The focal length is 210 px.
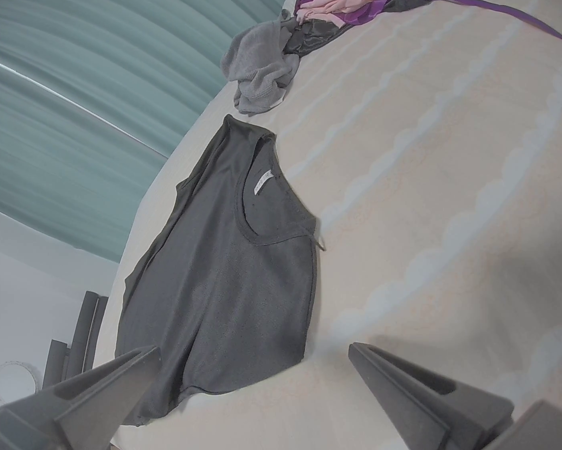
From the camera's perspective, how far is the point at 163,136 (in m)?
1.391

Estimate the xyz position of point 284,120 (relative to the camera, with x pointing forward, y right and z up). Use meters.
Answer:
(0.291, 0.008, 0.153)

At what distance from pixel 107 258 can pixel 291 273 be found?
9.351ft

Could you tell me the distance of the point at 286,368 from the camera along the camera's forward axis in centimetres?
12.1

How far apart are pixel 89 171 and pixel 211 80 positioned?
128.5 cm

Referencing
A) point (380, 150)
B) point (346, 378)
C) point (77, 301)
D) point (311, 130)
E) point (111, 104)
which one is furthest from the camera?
point (77, 301)

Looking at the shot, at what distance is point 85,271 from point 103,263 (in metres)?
0.275

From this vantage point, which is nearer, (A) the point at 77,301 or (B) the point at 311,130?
(B) the point at 311,130

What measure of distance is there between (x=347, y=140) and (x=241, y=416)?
251mm

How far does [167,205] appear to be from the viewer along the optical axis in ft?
1.772

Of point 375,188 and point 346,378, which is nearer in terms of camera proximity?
point 346,378

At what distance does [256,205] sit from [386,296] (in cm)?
16.5

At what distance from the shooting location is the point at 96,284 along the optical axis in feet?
5.659

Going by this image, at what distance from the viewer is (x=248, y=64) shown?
323 mm

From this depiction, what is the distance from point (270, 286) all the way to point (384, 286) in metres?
0.085

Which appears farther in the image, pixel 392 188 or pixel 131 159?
pixel 131 159

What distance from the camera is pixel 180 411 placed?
0.154 metres

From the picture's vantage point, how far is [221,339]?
15.8 centimetres

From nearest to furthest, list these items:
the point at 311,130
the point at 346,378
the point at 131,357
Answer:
the point at 131,357 < the point at 346,378 < the point at 311,130

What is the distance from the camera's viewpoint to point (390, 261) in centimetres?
11.5

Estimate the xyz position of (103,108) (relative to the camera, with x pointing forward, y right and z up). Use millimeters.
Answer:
(1074, -1252, 907)

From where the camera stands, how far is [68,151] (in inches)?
44.37

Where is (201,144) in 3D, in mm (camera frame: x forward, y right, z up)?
(610, -246, 262)
